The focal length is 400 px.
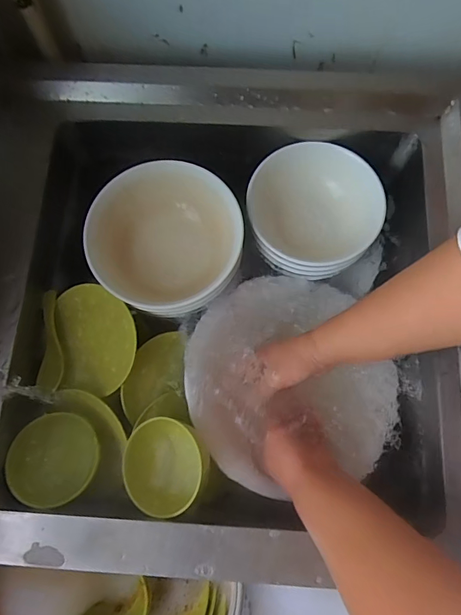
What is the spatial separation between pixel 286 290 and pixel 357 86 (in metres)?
0.295

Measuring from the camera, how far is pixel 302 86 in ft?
1.802

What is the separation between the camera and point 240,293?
1.858 feet

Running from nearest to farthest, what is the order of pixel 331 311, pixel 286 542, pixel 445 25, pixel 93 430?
pixel 286 542, pixel 93 430, pixel 331 311, pixel 445 25

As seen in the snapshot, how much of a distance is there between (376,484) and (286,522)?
0.120 metres

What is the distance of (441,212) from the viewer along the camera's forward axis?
56.6 cm

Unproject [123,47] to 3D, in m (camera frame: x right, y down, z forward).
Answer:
(-0.164, -0.400, 0.622)

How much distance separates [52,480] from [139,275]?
0.280 meters

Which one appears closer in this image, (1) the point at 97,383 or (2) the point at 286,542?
(2) the point at 286,542

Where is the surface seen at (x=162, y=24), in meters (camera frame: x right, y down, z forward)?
(-0.099, -0.414, 0.591)

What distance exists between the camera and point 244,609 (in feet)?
1.549

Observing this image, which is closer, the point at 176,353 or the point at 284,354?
the point at 284,354

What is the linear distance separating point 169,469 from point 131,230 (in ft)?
1.051

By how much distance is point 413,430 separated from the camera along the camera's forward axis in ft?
1.651

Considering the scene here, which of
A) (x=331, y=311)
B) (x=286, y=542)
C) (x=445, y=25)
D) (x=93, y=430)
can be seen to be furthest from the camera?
(x=445, y=25)

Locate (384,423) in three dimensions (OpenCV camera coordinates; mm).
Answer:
(195, 146, 509)

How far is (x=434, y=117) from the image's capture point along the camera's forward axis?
554 mm

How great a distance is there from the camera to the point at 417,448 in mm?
495

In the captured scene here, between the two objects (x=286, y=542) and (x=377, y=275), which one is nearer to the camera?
(x=286, y=542)

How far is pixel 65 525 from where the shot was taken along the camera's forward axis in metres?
0.434

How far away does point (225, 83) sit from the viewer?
0.555 metres

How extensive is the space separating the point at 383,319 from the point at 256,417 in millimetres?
195

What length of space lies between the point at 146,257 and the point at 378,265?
12.96 inches
